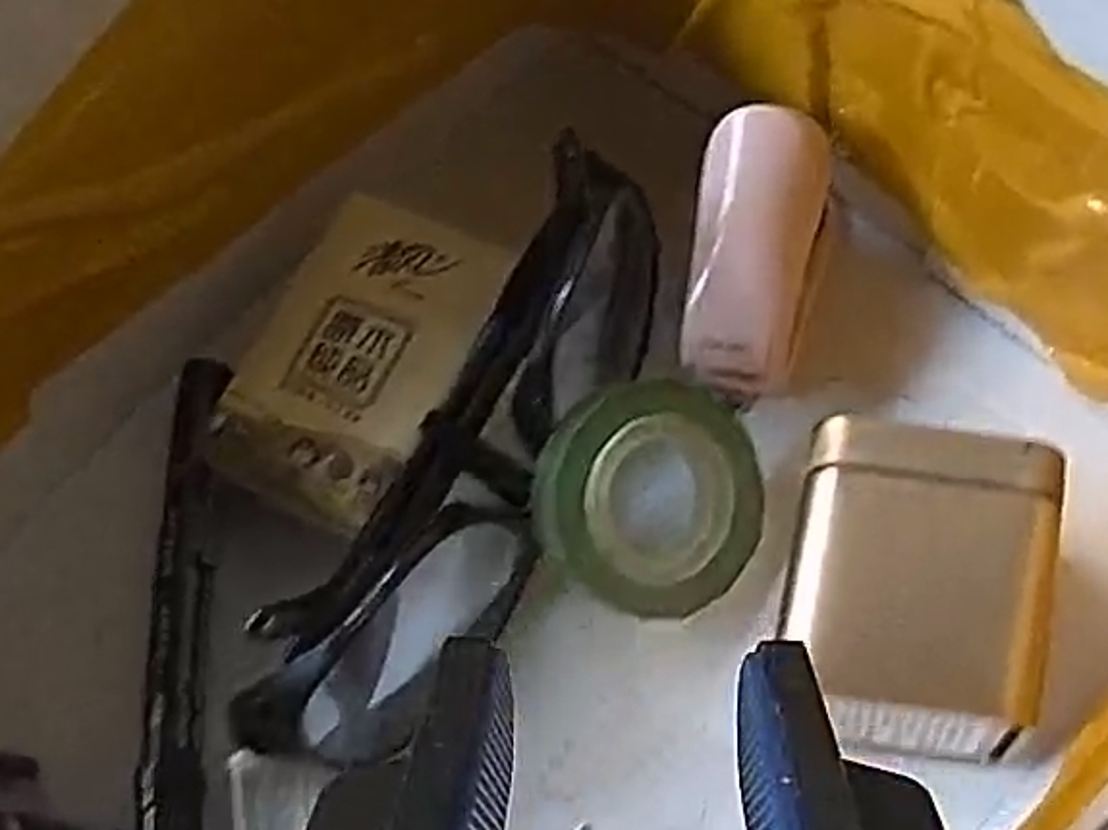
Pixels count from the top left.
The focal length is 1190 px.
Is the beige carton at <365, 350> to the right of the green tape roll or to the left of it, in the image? left
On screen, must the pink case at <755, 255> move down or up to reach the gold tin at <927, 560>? down
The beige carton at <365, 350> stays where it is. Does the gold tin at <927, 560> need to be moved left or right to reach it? left
